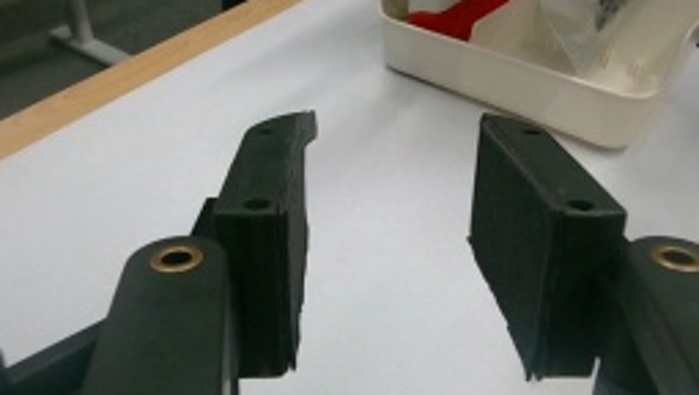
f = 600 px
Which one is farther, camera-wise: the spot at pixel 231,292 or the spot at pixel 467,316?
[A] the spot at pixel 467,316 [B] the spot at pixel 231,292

[A] the spot at pixel 467,316

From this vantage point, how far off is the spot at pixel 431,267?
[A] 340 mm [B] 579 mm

[A] 340 mm

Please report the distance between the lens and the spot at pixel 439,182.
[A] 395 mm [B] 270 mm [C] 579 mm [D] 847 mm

[A] 395 mm

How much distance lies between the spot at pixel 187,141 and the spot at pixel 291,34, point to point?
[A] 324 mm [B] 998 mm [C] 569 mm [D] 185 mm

[D] 185 mm

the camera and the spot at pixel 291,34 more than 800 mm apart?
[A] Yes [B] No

[B] No

